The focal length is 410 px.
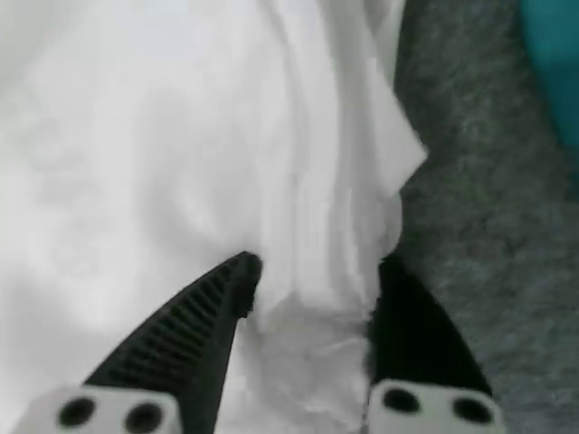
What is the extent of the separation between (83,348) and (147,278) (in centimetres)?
3.7

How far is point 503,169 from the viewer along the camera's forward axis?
100mm

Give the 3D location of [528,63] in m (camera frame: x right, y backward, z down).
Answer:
(0.052, -0.089, -0.032)

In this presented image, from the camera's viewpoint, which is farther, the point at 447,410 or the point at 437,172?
the point at 437,172

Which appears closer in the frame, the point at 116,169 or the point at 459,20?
the point at 459,20

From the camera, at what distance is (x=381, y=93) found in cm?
9.1

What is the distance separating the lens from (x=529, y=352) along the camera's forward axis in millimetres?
128

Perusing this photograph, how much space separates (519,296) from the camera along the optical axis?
0.118m

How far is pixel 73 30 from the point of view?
91 millimetres

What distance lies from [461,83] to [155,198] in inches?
3.15

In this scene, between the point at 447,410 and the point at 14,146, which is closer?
the point at 447,410

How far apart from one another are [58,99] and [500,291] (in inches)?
5.01

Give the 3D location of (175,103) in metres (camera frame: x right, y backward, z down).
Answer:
(-0.026, -0.099, -0.026)

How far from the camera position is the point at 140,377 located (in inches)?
3.25

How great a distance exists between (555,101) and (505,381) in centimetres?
9.3

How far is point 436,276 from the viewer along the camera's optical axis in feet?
0.380

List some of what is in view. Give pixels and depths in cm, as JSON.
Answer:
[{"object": "white shirt", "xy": [136, 136], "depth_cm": 10.3}]

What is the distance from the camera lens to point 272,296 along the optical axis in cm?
11.4
